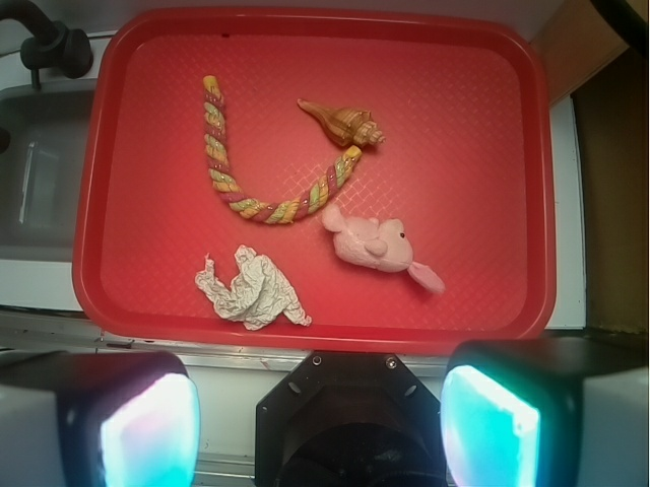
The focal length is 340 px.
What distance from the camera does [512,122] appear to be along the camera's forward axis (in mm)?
291

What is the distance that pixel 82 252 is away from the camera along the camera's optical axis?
0.285 metres

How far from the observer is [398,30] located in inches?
11.65

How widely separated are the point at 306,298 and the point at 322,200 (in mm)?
83

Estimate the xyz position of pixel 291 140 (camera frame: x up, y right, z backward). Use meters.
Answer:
(0.096, -0.015, -0.296)

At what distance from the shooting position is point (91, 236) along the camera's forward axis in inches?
11.40

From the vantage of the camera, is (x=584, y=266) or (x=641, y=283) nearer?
(x=641, y=283)

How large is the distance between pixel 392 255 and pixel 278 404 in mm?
144

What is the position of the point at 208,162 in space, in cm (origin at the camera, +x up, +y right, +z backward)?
(7.3, -8.5, -28.2)

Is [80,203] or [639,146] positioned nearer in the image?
[639,146]

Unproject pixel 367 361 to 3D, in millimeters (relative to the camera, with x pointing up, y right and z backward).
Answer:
(-88, 45, -260)

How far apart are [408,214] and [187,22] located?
275 millimetres

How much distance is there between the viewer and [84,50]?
30.7cm

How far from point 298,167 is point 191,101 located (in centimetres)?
11.9

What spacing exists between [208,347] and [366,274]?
5.77 inches

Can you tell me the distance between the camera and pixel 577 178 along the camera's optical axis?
290 mm

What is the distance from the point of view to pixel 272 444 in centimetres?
25.1

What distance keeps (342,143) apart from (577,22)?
0.714ft

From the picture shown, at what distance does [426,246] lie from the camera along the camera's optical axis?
28.3cm

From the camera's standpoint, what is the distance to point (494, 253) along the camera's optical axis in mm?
281
